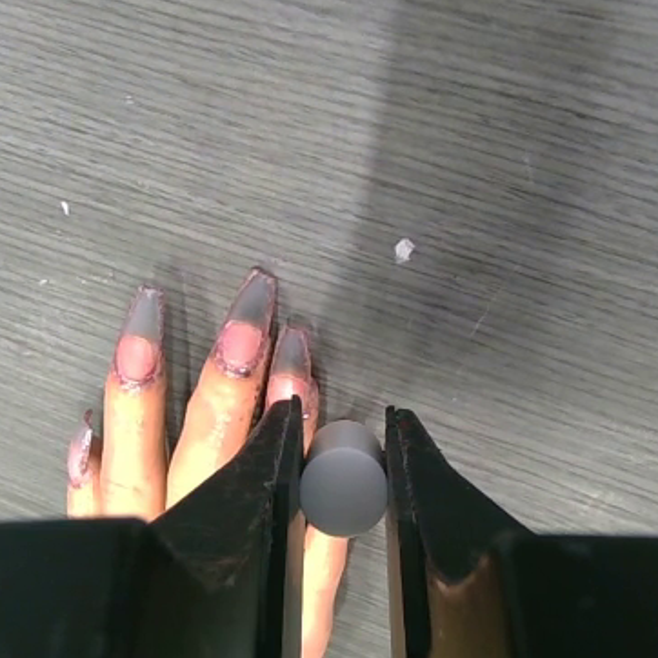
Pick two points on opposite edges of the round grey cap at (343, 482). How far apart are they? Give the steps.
Real span ≈ 2.1 cm
Endpoints: (343, 420), (343, 535)
Span in pixels = 535 − 420 = 115 px
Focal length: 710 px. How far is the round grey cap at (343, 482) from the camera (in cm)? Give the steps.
Distance from the camera = focal length × real span / span in pixels = 710 × 2.1 / 115 = 13.0 cm
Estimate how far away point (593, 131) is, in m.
0.113
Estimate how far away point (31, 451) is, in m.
0.230
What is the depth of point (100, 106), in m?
0.140
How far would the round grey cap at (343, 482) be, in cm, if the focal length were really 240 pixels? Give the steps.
Distance from the camera = focal length × real span / span in pixels = 240 × 2.1 / 115 = 4.4 cm
